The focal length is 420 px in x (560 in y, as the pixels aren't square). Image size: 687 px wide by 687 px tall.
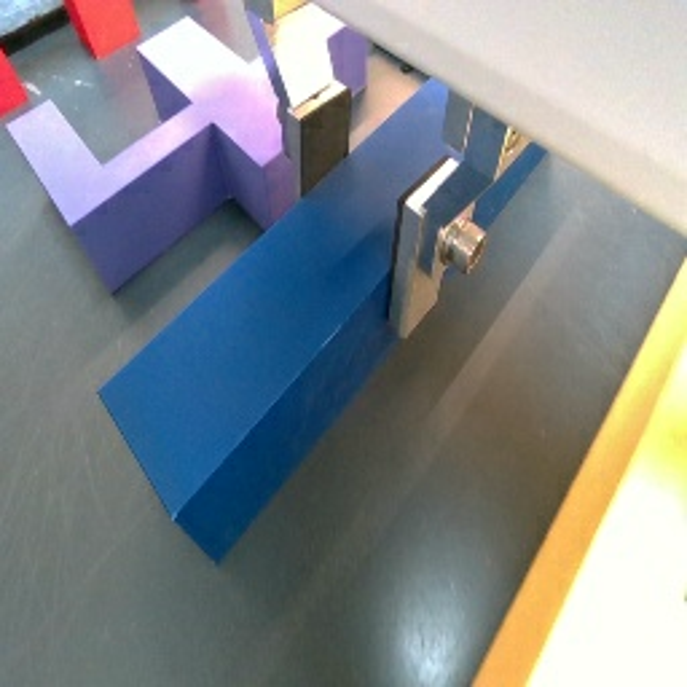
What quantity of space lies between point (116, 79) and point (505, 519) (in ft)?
0.88

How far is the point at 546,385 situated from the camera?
148 mm

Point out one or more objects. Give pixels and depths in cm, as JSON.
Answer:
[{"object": "dark floor", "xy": [430, 578], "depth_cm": 12.3}]

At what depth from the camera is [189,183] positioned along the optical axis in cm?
17.8

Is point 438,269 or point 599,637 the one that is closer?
point 599,637

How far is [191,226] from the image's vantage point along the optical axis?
0.19 meters

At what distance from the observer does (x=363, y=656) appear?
115 mm

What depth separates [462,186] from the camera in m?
0.12

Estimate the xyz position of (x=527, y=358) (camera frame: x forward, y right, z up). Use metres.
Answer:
(0.153, 0.070, -0.003)

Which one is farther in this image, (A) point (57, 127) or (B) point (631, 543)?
(A) point (57, 127)

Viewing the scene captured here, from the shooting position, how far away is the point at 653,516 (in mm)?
75

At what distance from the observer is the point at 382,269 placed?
0.14m

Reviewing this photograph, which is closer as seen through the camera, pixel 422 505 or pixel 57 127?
pixel 422 505

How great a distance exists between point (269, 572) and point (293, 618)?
0.48 inches

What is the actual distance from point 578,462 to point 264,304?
0.356 feet

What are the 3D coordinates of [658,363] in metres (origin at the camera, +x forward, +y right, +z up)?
(0.106, 0.083, -0.003)

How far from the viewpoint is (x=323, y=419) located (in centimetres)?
14.5
